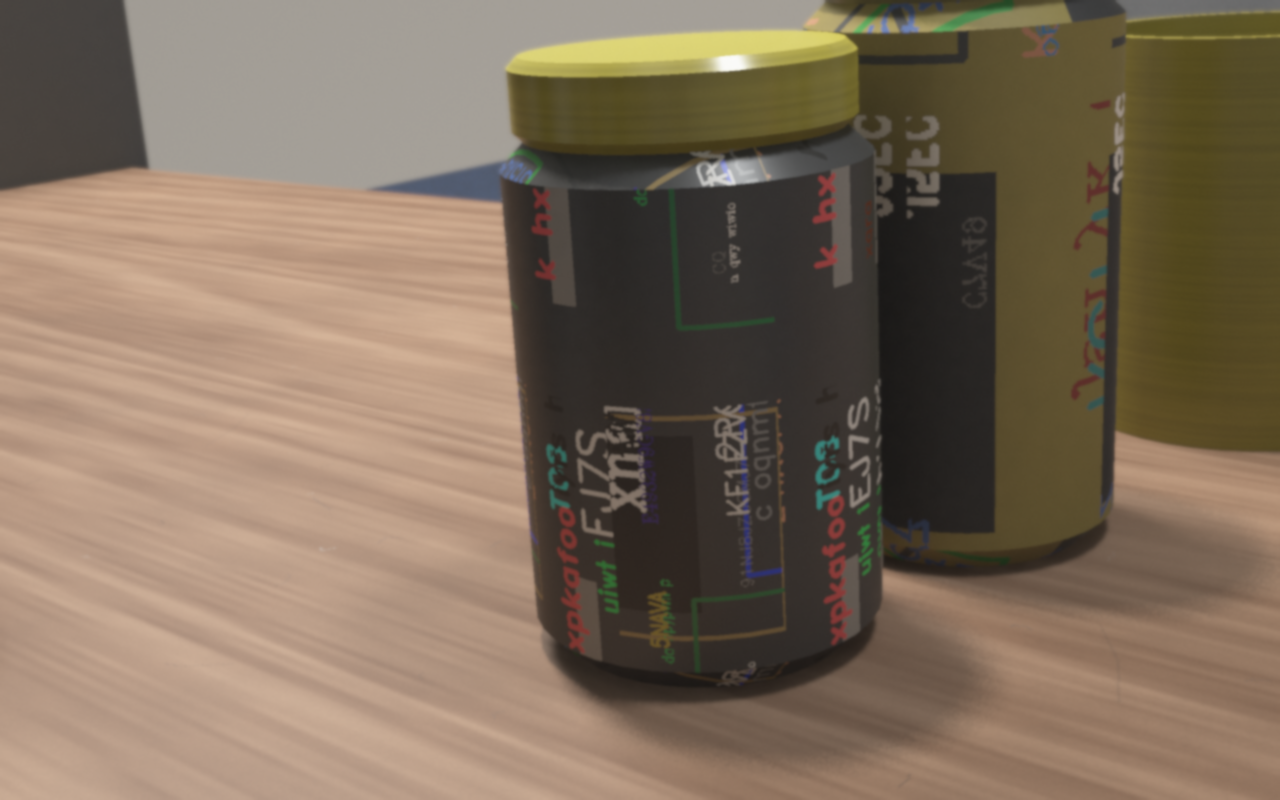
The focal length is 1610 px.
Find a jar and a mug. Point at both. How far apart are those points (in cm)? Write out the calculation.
Jar: pixel (696, 350), depth ~ 26.8 cm
Mug: pixel (1201, 233), depth ~ 38.5 cm
Difference in the image plane ~ 12.9 cm
Depth difference = 38.5 - 26.8 = 11.7 cm
Distance = sqrt(difference in the image plane**2 + depth difference**2) = sqrt(12.9**2 + 11.7**2) = 17.4 cm
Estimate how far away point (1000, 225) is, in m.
0.311
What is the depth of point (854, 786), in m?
0.257
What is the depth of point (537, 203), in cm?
27.3
